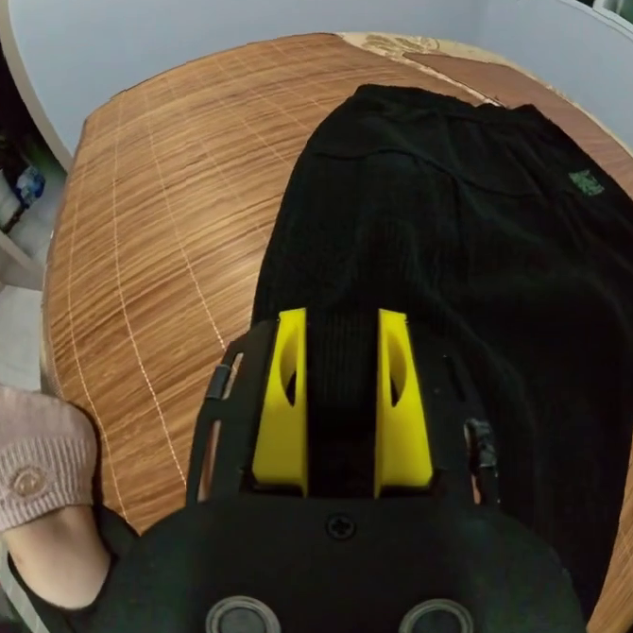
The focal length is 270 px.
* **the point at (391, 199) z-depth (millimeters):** 235
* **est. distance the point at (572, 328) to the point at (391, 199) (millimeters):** 221
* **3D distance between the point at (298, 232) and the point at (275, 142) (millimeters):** 209
